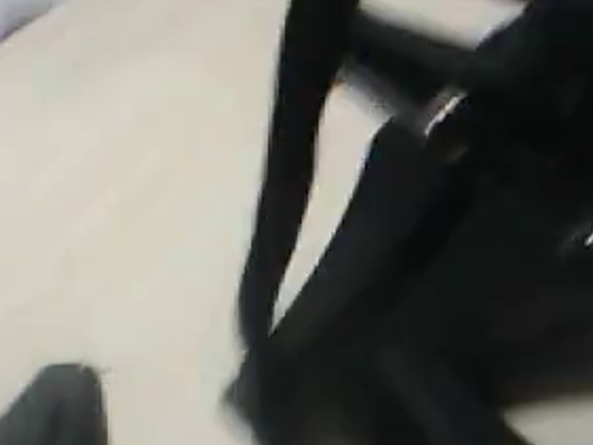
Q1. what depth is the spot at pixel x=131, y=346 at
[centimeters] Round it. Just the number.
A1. 53

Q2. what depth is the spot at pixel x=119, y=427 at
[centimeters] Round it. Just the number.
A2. 48

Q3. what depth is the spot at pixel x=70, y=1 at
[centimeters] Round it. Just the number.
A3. 80

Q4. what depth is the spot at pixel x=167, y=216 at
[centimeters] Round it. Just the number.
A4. 62

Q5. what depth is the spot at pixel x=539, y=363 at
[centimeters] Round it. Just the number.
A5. 19

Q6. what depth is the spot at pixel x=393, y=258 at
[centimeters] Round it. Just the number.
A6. 18

